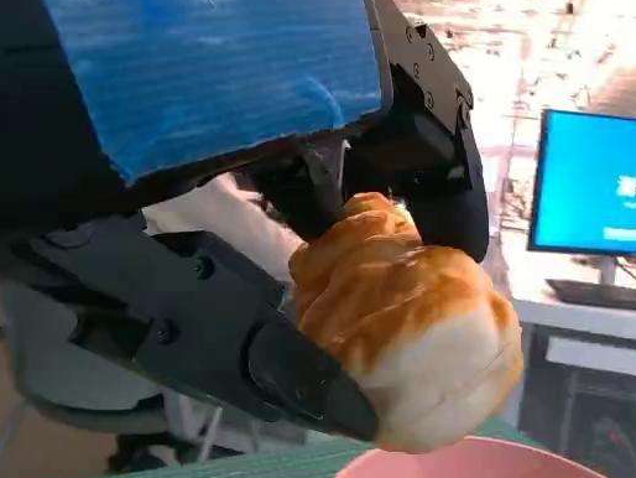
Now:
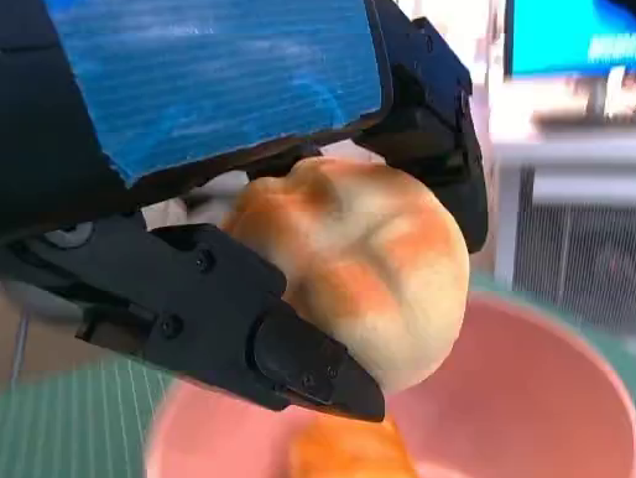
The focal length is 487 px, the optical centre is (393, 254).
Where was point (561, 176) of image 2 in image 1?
[570, 343]
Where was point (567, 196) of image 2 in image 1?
[575, 363]
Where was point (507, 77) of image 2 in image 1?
[530, 246]
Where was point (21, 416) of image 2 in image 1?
out of view
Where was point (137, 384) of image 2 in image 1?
out of view
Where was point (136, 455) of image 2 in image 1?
out of view
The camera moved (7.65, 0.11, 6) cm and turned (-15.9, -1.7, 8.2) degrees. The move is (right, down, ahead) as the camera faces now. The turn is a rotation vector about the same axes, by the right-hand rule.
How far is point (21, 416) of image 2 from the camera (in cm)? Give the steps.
Same point in image 1: out of view, so can't triangulate
Estimated depth ≈ 33.8 cm
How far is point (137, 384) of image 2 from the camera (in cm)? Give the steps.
Same point in image 1: out of view, so can't triangulate
Estimated depth ≈ 36.9 cm
